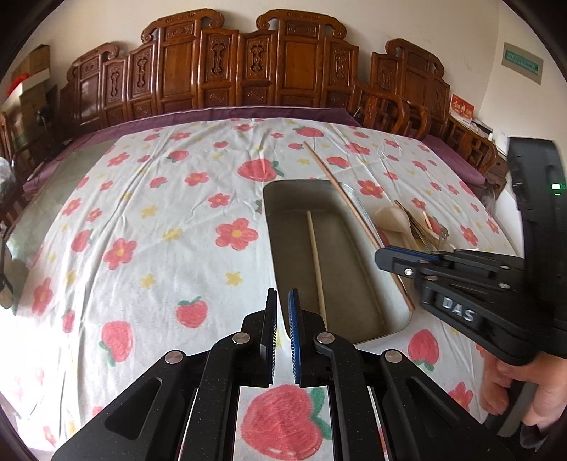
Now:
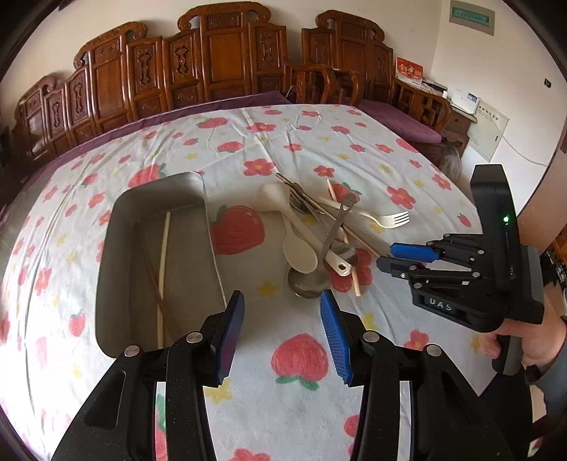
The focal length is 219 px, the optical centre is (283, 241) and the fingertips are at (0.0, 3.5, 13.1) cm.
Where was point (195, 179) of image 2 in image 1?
[339, 189]
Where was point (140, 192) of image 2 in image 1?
[285, 185]
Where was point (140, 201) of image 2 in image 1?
[280, 195]
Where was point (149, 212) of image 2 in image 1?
[281, 208]
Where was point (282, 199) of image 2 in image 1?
[406, 224]
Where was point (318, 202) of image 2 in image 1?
[424, 230]
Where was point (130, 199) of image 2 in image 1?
[273, 191]
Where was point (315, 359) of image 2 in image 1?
[432, 347]
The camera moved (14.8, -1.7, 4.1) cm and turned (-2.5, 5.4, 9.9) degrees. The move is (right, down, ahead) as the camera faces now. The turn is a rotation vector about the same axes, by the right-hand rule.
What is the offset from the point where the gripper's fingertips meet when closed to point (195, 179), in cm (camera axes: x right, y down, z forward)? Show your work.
Same point in image 1: (339, 189)
Lens distortion: too large to triangulate
Depth by eye ≈ 24.7 cm
Right of the camera ≈ -10.8 cm
Down from the camera ≈ -7.7 cm
Offset = (right, down, depth) − fingertips = (-10.8, -7.7, 24.7) − (0.0, 3.5, 13.1) = (-10.8, -11.2, 11.6) cm
If I closed now, would that point be between the fingertips? no
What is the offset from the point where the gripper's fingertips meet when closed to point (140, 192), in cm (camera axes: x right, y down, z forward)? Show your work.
Same point in image 1: (285, 185)
Lens distortion: too large to triangulate
Depth by eye ≈ 23.3 cm
Right of the camera ≈ -18.5 cm
Down from the camera ≈ -6.4 cm
Offset = (right, down, depth) − fingertips = (-18.5, -6.4, 23.3) − (0.0, 3.5, 13.1) = (-18.5, -9.9, 10.2) cm
If I closed now, would that point be between the fingertips? no
